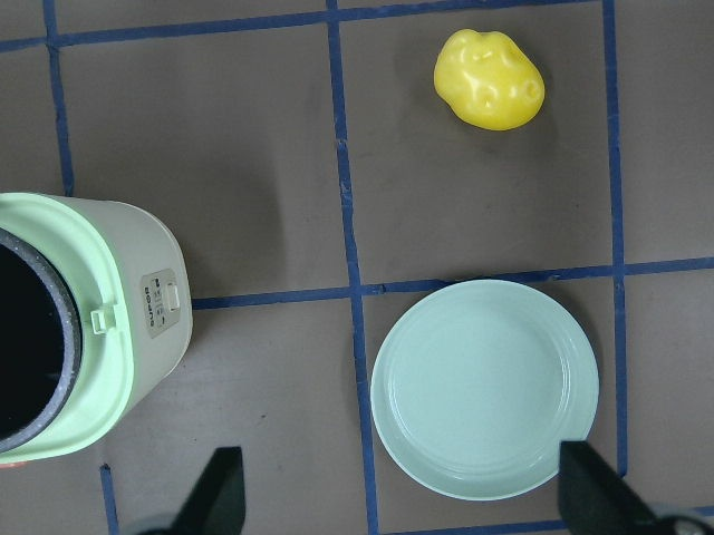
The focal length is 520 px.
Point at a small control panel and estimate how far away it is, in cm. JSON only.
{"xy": [162, 307], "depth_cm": 37.1}
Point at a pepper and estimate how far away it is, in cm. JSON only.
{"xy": [490, 78], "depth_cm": 40.6}
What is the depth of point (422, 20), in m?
0.45
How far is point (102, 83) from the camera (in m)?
0.45
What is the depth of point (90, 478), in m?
0.49
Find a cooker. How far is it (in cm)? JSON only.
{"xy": [106, 280], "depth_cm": 30.9}
